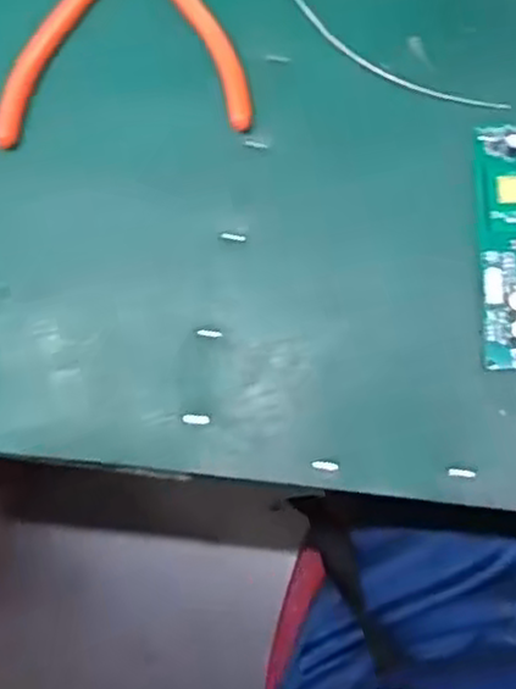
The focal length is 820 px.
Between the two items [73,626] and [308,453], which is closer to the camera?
[308,453]

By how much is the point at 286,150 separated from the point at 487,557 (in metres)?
0.26

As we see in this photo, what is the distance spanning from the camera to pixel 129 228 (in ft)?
1.30

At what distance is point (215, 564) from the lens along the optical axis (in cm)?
122.7

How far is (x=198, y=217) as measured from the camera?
39.1 centimetres

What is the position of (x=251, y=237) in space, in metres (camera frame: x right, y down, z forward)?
(-0.003, -0.051, 0.385)

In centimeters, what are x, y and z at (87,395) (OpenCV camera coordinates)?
(-7.4, 2.0, 38.8)

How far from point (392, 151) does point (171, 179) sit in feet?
0.35

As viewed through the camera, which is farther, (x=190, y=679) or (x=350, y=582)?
(x=190, y=679)

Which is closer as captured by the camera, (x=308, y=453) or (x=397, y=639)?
(x=308, y=453)

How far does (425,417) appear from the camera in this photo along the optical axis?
361 millimetres

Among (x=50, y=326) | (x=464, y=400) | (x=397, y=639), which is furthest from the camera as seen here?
(x=397, y=639)

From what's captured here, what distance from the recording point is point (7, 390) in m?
0.40

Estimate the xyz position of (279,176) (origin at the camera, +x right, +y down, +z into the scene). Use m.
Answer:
(0.010, -0.081, 0.387)

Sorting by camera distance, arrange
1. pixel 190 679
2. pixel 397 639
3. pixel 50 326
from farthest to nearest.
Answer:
pixel 190 679 > pixel 397 639 > pixel 50 326

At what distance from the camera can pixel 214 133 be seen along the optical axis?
39.1cm

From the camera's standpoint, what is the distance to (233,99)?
38.4 centimetres

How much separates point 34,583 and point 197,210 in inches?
37.19

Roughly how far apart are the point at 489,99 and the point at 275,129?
0.10 meters

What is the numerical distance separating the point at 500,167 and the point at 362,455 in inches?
5.66

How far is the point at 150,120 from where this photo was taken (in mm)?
395

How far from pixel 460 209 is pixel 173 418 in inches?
6.20

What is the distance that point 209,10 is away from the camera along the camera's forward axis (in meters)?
0.40
